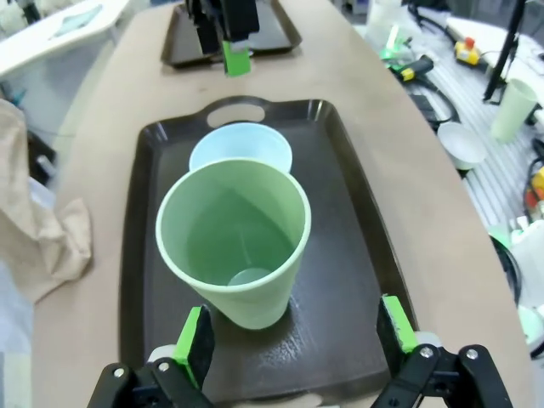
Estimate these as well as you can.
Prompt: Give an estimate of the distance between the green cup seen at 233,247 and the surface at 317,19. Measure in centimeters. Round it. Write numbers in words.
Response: sixty-eight centimetres

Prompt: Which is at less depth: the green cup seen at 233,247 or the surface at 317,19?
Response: the green cup seen at 233,247

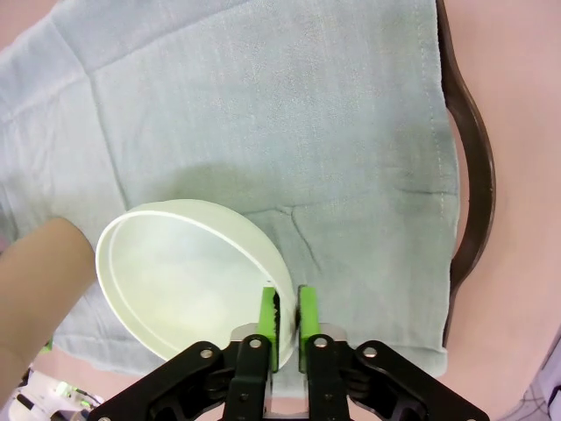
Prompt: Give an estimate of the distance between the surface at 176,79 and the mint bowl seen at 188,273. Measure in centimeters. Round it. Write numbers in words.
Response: eleven centimetres

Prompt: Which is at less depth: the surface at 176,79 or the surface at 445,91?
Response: the surface at 445,91

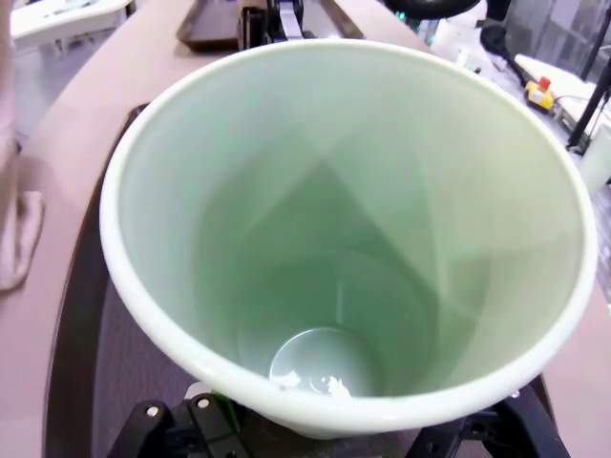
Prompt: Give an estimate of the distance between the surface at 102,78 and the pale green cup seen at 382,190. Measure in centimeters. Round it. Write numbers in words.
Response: forty-three centimetres

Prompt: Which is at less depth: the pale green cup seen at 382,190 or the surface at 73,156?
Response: the pale green cup seen at 382,190

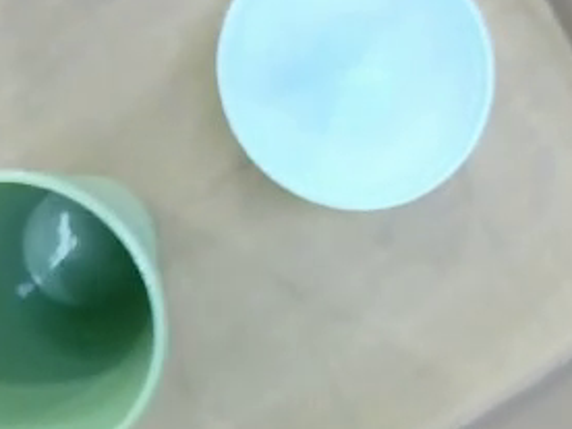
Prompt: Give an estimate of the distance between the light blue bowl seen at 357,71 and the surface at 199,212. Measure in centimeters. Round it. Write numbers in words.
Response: ten centimetres

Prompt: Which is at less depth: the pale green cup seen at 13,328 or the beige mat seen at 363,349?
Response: the pale green cup

